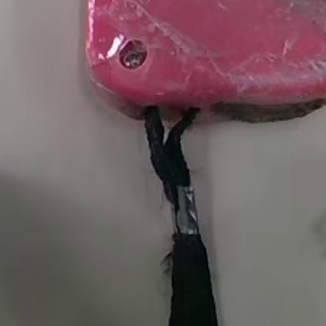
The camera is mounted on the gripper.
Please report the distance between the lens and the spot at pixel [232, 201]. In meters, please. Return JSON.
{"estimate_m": 0.108}
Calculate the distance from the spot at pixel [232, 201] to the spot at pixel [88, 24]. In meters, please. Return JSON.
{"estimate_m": 0.042}
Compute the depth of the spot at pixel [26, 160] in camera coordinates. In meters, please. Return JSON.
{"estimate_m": 0.105}
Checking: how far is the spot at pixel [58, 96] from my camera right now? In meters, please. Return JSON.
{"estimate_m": 0.109}
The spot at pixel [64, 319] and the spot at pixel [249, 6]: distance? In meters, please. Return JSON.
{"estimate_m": 0.063}
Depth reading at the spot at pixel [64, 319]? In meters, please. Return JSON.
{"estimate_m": 0.099}
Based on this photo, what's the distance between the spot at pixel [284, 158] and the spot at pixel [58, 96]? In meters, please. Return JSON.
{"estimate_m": 0.045}
